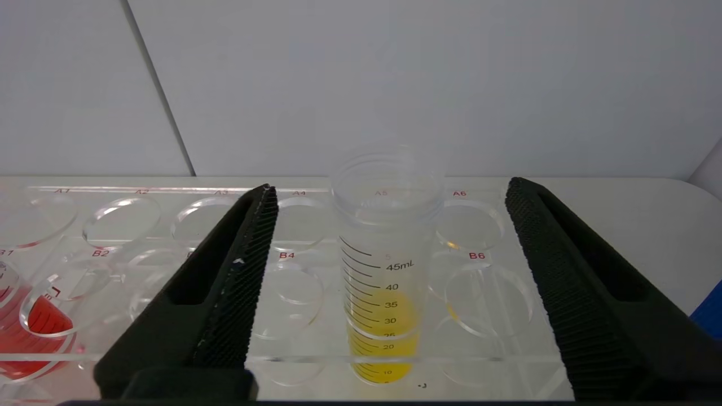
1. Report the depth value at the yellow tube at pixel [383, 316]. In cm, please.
Maybe 11.6 centimeters.
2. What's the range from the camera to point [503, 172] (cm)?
Depth: 29.1 centimeters.
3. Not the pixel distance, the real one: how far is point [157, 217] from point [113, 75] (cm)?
Best guess: 9.9 centimeters.
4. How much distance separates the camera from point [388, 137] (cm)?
26.8 centimeters or so.
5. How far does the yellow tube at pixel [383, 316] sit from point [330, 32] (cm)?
roughly 17.3 centimeters
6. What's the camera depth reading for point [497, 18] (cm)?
21.3 centimeters, roughly.
